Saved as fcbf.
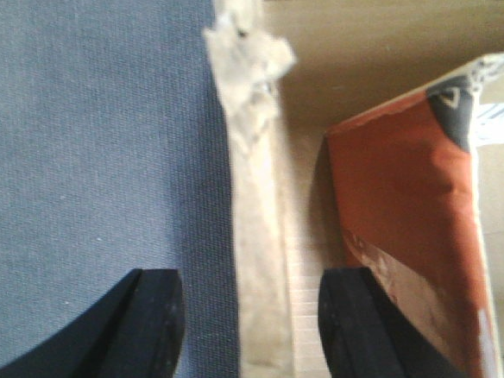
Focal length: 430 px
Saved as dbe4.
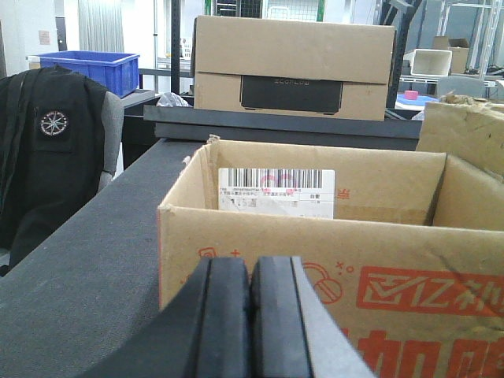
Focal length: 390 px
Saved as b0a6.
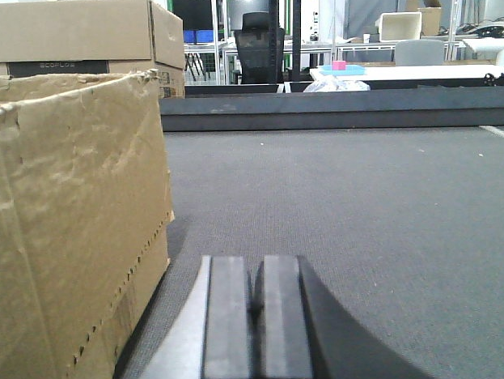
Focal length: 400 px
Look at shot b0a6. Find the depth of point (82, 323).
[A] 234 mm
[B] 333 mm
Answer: [A]
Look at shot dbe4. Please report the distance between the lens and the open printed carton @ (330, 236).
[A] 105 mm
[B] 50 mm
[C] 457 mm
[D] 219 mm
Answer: [D]
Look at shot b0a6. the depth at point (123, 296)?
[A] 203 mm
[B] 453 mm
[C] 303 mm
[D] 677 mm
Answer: [C]
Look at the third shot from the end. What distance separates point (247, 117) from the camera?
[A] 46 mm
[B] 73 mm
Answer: [B]
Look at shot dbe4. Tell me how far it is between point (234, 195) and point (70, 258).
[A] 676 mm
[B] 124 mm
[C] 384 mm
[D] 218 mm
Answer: [D]
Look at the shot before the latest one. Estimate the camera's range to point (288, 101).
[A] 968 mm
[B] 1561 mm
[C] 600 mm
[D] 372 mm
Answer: [A]
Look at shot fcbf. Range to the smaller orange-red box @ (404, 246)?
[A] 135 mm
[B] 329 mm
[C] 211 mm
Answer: [A]
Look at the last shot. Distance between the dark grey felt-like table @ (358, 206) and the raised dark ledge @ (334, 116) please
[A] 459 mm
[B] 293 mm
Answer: [A]
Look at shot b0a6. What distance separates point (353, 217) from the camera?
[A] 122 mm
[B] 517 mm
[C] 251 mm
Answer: [B]
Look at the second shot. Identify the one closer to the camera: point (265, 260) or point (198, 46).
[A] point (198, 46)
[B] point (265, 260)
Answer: [B]
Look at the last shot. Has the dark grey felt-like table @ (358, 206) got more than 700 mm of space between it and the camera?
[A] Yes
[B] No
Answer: [B]
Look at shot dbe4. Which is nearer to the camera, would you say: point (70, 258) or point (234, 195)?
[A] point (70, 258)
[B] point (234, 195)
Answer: [B]
